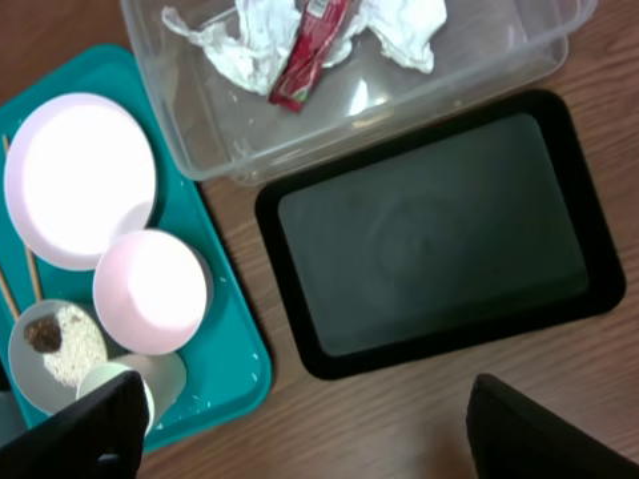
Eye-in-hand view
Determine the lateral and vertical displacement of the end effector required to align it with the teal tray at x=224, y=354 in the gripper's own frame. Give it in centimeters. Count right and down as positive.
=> [-8.5, 22.2]
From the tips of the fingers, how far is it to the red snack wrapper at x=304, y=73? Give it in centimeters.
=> 34.7
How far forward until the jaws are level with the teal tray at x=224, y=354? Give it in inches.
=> 11.1
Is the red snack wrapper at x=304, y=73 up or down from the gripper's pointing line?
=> up
